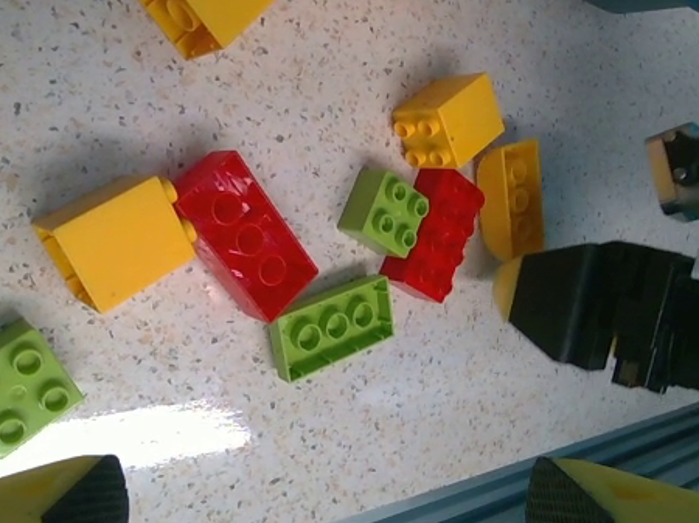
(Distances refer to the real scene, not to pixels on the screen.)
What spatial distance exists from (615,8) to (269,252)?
0.925 feet

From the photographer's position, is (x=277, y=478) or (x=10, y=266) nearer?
(x=10, y=266)

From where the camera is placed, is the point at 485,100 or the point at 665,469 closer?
the point at 485,100

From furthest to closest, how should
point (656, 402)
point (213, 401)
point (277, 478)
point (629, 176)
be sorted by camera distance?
point (656, 402) > point (629, 176) > point (277, 478) > point (213, 401)

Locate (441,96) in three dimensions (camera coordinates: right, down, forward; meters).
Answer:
(0.043, -0.078, 0.288)

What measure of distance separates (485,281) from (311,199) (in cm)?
13.6

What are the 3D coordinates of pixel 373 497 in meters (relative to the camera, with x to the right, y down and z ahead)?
(0.013, 0.127, 0.325)

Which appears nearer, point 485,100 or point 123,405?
point 123,405

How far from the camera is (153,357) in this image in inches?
9.32

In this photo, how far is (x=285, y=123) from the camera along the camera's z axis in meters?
0.26

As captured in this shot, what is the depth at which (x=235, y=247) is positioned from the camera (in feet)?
0.75

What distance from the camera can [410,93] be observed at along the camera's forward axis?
307mm

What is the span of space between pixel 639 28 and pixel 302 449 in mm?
372

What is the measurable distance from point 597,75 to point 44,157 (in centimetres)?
35.1

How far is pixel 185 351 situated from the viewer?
24.6 cm

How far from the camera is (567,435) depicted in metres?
0.44

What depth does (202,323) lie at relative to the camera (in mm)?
249

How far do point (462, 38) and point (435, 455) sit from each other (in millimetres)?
234

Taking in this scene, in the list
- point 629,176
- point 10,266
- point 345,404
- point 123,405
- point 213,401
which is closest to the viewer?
point 10,266

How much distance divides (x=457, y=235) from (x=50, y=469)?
0.25 m

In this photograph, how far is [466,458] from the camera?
37.1 cm

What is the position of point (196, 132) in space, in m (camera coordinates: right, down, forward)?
(-0.061, -0.051, 0.237)

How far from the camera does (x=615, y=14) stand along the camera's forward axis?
1.363ft
